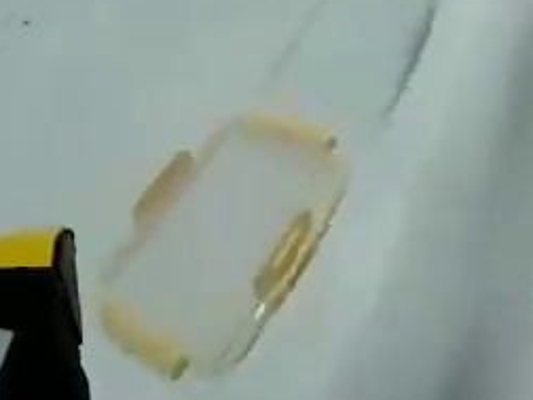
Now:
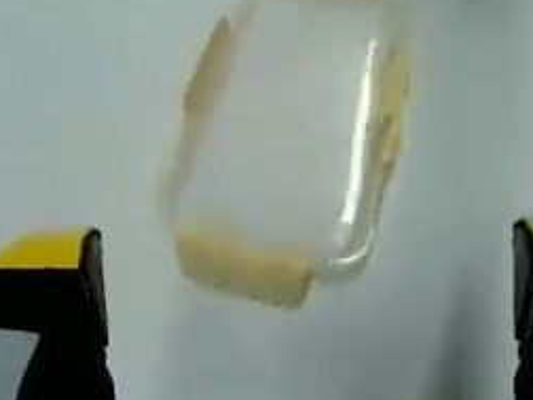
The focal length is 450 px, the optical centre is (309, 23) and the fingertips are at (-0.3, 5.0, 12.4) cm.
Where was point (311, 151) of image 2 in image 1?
[218, 275]
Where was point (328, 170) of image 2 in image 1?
[224, 294]
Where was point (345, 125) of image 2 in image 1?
[249, 266]
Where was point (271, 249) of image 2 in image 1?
[160, 335]
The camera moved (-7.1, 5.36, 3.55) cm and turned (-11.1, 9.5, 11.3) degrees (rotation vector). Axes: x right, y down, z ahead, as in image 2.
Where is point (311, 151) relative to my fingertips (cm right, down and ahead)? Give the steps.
Same point in image 1: (218, 275)
Lens distortion: noticeable, but triangulation still works here
Corrected for the turn = (218, 275) rotated by (11.1, -9.5, -11.3) degrees = (190, 197)
Parallax in x = 190 - 311 = -121 px
Pixels from centre = 190 - 309 = -119 px
Depth = (focal length × move right - pixels from centre × move ahead) / parallax = (450 × (-7.1) - (-119) × 3.55) / (-121) = (-3195 - (-422.45)) / (-121) = -2772.55 / (-121) = 22.9 cm
Right of the camera ≈ 0.1 cm
Down from the camera ≈ 6.7 cm
Offset = (right, down, depth) - fingertips = (0.1, 6.7, 22.9) - (-0.3, 5.0, 12.4) = (0.4, 1.7, 10.5) cm
If I closed now, would that point be between the fingertips? no
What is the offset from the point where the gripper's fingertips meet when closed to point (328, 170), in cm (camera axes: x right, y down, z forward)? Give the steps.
Same point in image 1: (224, 294)
Lens distortion: noticeable, but triangulation still works here
Corrected for the turn = (224, 294) rotated by (11.1, -9.5, -11.3) degrees = (200, 211)
Parallax in x = 200 - 328 = -128 px
Pixels from centre = 200 - 309 = -109 px
Depth = (focal length × move right - pixels from centre × move ahead) / parallax = (450 × (-7.1) - (-109) × 3.55) / (-128) = (-3195 - (-386.95)) / (-128) = -2808.05 / (-128) = 21.9 cm
Right of the camera ≈ 1.0 cm
Down from the camera ≈ 7.5 cm
Offset = (right, down, depth) - fingertips = (1.0, 7.5, 21.9) - (-0.3, 5.0, 12.4) = (1.3, 2.5, 9.5) cm
If I closed now, would that point be between the fingertips? no
